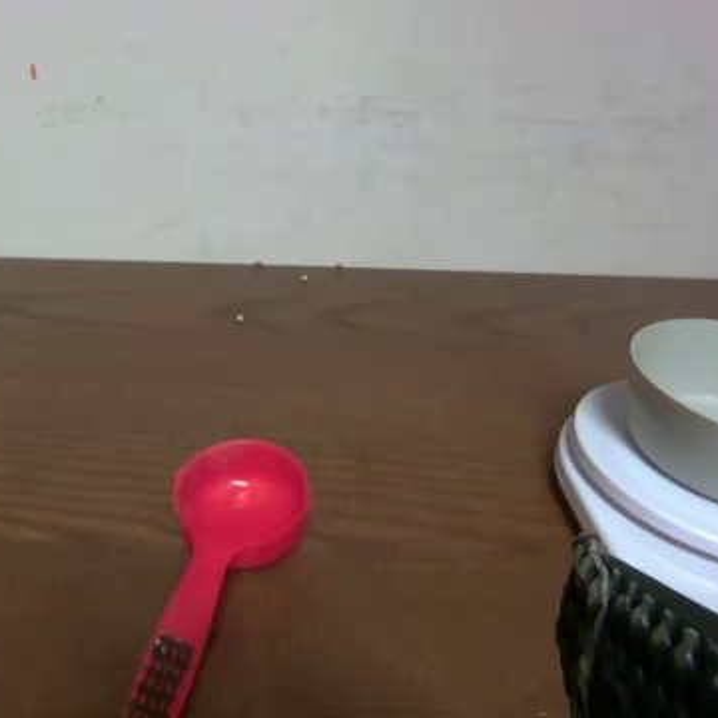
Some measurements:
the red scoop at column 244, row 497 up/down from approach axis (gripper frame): Down 13.3 cm
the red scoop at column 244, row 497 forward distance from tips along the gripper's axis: 19.2 cm
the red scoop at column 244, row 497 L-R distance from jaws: Left 1.0 cm
